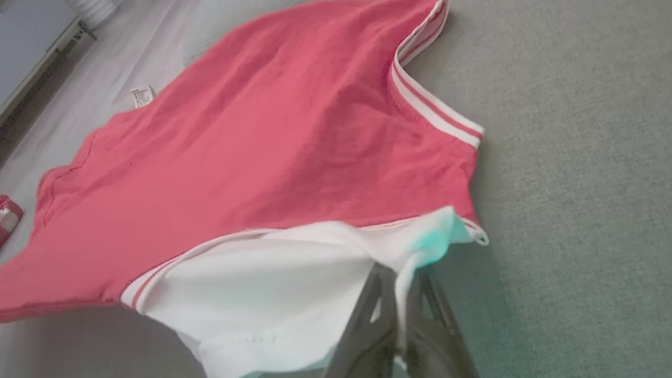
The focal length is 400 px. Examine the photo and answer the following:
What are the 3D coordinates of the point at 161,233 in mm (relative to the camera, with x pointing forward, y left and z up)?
(279, 113, -30)

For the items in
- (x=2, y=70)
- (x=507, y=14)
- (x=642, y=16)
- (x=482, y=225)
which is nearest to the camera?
(x=482, y=225)

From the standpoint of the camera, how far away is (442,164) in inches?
8.46

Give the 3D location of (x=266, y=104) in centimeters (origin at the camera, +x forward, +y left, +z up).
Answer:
(32.7, 5.2, 6.3)

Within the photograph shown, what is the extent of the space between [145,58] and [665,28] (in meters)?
2.319

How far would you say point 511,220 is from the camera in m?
0.192

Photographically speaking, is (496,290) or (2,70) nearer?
(496,290)

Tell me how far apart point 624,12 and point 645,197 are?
134 mm

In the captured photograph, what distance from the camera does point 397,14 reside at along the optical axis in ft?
1.069

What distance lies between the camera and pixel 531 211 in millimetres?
189

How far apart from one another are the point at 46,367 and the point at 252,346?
0.922 feet

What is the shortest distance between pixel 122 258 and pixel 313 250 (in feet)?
0.638

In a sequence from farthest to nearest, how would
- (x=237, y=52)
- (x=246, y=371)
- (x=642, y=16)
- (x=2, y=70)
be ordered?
(x=2, y=70) → (x=237, y=52) → (x=642, y=16) → (x=246, y=371)

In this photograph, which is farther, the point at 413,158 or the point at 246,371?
the point at 413,158

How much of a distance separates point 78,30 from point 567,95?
3553 mm

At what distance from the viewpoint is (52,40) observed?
9.080 feet

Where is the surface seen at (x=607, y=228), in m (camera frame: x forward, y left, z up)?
(0.167, -0.124, -0.017)

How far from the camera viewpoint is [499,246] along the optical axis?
189 mm

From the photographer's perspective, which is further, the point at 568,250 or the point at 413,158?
the point at 413,158

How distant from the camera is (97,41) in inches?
119.52

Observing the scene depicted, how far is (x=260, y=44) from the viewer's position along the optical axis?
0.374m

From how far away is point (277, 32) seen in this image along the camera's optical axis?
37.2cm

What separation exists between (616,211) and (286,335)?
156 mm
